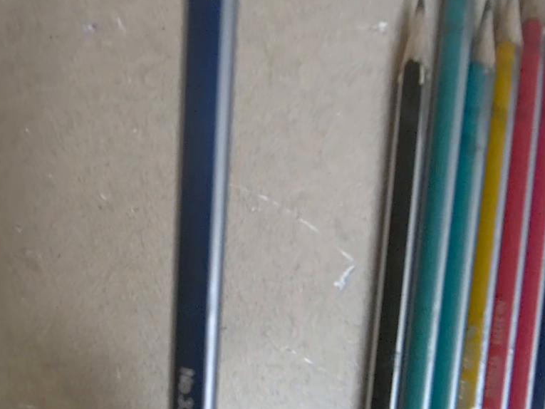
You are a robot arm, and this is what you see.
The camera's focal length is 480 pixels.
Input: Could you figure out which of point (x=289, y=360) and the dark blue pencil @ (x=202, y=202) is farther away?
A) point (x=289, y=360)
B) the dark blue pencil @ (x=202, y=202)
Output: A)
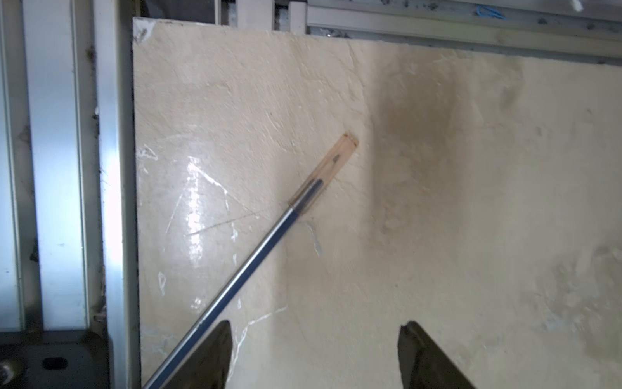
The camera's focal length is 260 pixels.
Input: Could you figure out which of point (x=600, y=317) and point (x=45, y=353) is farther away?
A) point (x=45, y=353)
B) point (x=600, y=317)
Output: B)
